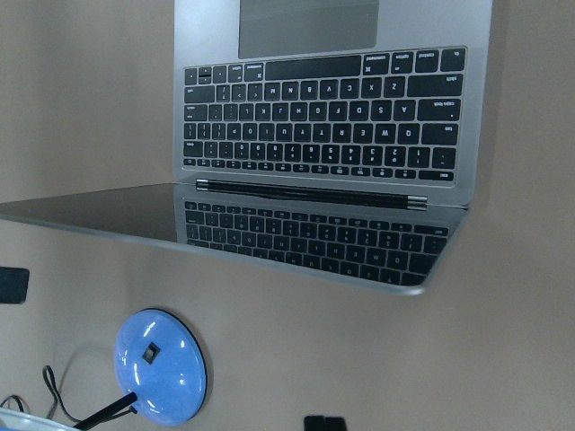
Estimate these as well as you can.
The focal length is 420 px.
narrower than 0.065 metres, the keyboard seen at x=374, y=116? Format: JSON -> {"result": false}
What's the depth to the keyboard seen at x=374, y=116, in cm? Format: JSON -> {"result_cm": 34.7}
